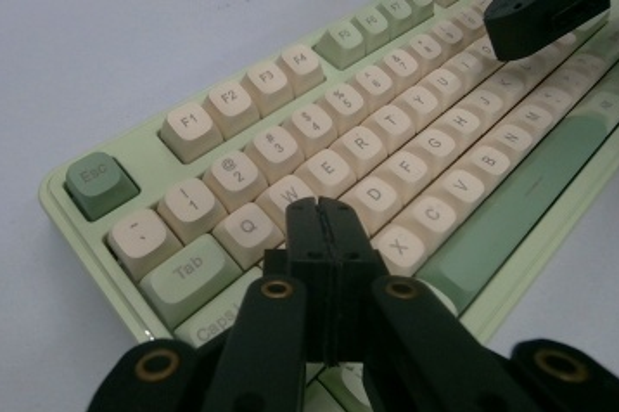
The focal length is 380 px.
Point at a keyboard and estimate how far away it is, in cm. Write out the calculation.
Position in the image: (469, 146)
Edges: (45, 177), (615, 167)
Size in the image = √((615 - 45)² + (177 - 167)²) = 570 px
True size ≈ 22.8 cm
Distance = focal length · true size / size in the image = 380 · 22.8 / 570 = 15.2 cm
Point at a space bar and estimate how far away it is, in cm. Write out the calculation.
Position in the image: (460, 267)
Edges: (498, 189), (535, 222)
Size in the image = √((535 - 498)² + (222 - 189)²) = 50 px
True size ≈ 1.7 cm
Distance = focal length · true size / size in the image = 380 · 1.7 / 50 = 12.9 cm
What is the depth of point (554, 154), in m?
0.151
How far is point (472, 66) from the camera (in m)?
0.176
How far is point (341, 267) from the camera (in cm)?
7.1
